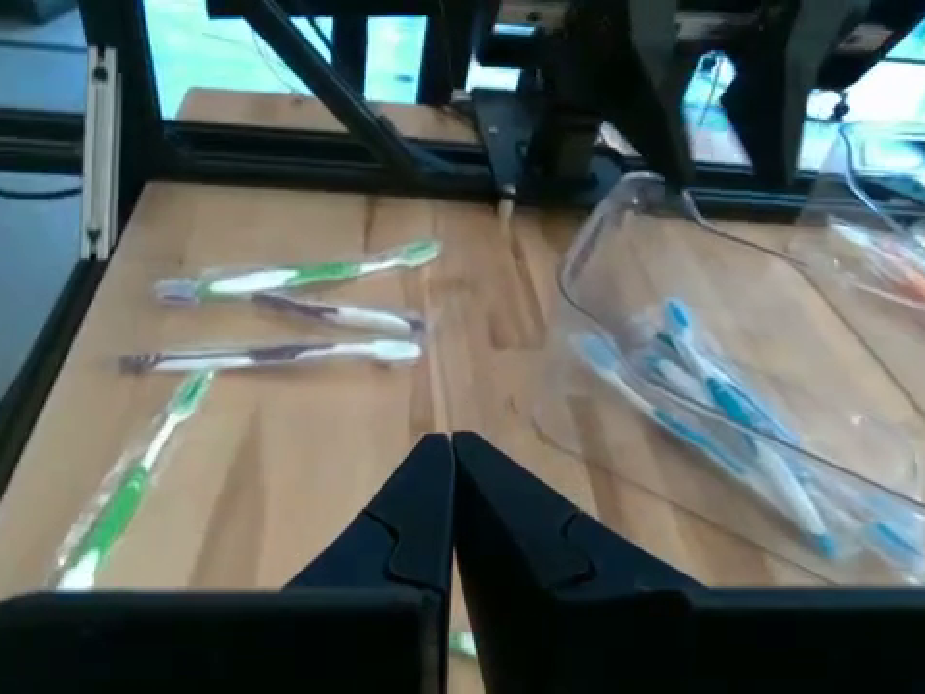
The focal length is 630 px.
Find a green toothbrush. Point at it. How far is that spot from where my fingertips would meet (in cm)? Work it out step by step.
Where the fingertips would meet: pixel (460, 452), depth ≈ 10.9 cm
Green toothbrush: pixel (184, 290), depth ≈ 41.9 cm
Forward = object depth − fingertip depth = 41.9 − 10.9 = 31.0 cm
Right of the fingertips ≈ -15.5 cm
Down from the fingertips ≈ -5.6 cm
Distance = √(forward² + right² + down²) = √(31.0² + (-15.5)² + (-5.6)²) = 35.1 cm
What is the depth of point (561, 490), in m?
0.350
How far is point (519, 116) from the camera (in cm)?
61.1
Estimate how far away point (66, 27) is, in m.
2.670
